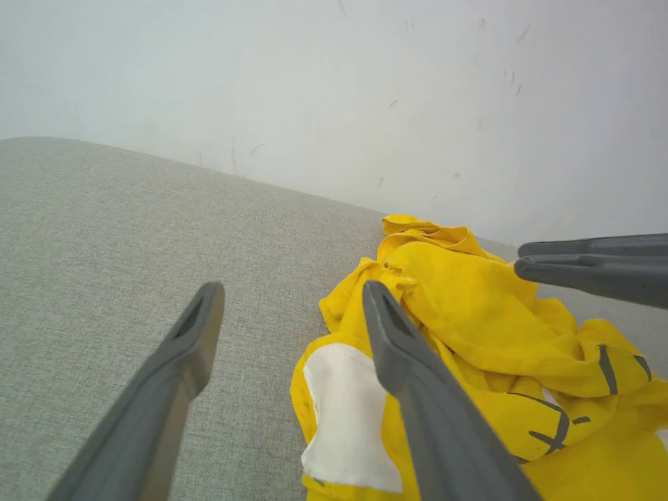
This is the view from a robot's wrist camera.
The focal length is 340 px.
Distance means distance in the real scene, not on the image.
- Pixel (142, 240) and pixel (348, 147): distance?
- Around 0.391 meters
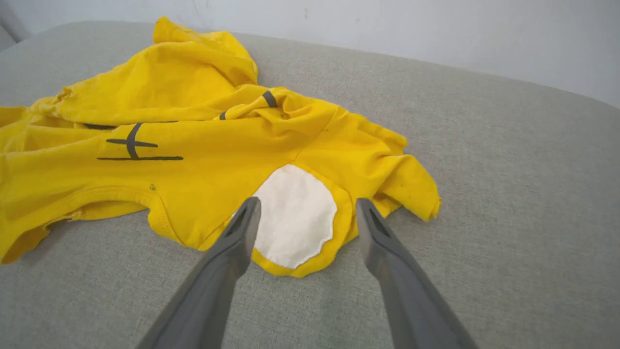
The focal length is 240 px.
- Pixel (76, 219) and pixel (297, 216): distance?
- Around 0.168 meters
